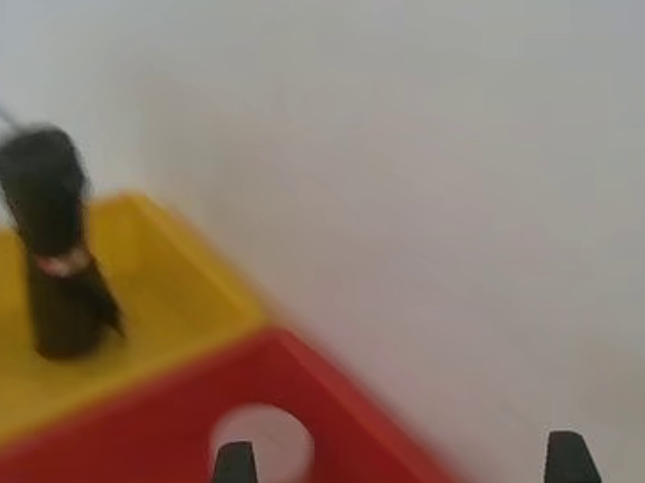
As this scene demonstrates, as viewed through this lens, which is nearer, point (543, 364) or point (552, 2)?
point (552, 2)

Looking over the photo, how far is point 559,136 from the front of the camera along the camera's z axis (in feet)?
0.891

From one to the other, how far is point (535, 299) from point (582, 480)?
0.540 feet

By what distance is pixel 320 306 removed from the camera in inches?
17.08

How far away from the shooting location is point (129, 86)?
0.530 metres

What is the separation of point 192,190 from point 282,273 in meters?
0.103

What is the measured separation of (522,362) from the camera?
0.326m

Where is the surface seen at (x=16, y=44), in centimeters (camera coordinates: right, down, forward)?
(-27.6, -17.7, 66.5)

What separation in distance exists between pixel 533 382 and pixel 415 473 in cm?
8.2

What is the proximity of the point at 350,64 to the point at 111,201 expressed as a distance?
0.246 m

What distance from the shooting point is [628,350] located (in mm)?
276

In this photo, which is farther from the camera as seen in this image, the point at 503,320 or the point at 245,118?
the point at 245,118

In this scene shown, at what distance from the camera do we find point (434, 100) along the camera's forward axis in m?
0.317

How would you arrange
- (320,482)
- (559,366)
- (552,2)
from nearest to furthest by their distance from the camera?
(552,2), (559,366), (320,482)

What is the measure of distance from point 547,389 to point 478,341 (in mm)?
43

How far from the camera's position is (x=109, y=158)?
1.946 ft

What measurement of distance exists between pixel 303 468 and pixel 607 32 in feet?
0.769

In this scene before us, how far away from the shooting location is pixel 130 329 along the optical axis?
0.500 m

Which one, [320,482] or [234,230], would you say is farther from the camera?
[234,230]

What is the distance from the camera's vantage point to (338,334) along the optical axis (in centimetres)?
42.9

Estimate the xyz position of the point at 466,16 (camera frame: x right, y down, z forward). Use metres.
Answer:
(0.059, -0.092, 0.289)

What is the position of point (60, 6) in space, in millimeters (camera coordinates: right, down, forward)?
(-202, -182, 571)

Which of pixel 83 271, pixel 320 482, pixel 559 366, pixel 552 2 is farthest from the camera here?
pixel 83 271
